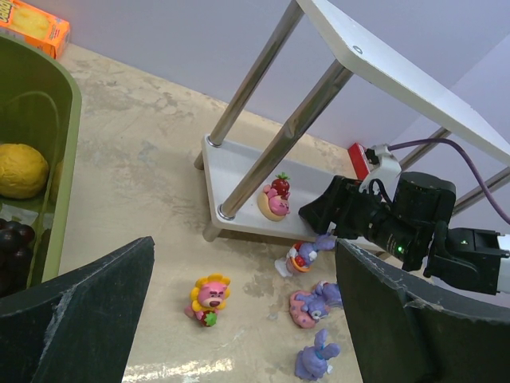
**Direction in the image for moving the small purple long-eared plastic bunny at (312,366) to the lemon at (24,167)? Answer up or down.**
up

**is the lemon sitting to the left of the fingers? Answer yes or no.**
Yes

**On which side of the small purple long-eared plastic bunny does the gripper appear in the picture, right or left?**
left

